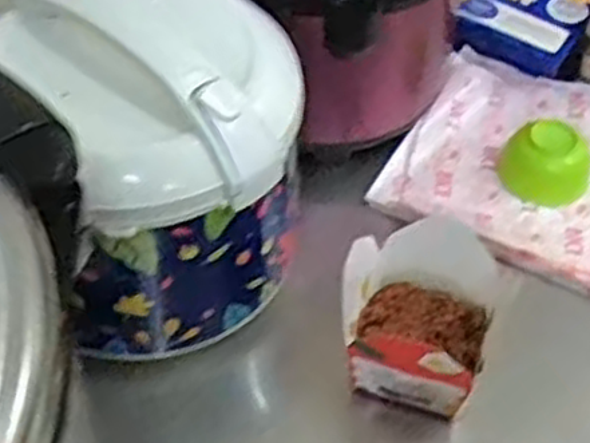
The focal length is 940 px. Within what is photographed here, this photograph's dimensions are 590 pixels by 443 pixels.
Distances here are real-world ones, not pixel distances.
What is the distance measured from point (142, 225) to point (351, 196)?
0.31 m

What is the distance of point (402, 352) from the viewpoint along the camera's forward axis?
684mm

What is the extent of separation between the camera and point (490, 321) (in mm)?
769

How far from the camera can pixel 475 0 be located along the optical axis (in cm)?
99.6

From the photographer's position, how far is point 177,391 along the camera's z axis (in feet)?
3.43

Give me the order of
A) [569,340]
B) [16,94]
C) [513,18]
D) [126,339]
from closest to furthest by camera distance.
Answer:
[16,94]
[126,339]
[569,340]
[513,18]

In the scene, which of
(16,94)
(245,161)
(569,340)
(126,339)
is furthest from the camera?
(569,340)

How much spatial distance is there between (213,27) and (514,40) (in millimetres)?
422

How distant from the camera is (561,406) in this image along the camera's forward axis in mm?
784

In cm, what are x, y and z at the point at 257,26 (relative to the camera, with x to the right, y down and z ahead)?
(-2.8, -14.8, 71.3)

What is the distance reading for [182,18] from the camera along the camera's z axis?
67.2 centimetres

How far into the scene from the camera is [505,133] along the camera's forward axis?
956 mm

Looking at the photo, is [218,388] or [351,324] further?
[218,388]

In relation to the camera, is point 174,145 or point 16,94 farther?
point 174,145

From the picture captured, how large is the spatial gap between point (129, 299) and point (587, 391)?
0.39 m

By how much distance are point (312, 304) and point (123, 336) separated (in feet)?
0.75

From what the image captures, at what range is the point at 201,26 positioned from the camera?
67.0cm

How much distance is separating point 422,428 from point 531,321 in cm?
13.9

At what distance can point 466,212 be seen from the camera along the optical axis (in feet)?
2.91

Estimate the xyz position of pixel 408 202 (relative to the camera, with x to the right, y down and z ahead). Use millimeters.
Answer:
(107, -18, 880)

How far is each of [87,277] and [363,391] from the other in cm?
24.2

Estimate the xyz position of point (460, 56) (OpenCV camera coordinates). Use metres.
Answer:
(0.180, -0.178, 1.010)

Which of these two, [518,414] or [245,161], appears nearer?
[245,161]
